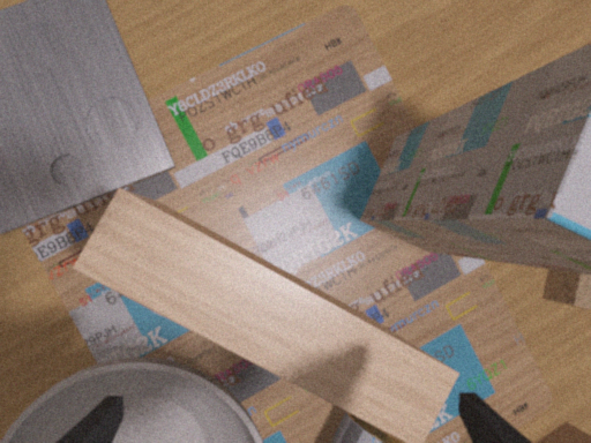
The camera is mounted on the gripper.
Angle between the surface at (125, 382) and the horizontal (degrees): 43 deg
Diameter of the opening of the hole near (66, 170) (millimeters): 21 mm
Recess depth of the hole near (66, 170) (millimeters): 6 mm
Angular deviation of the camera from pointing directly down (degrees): 8 deg
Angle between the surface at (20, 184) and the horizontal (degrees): 0 deg
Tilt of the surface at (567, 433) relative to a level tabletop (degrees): 90 deg
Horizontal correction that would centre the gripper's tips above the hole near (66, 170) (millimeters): 152 mm
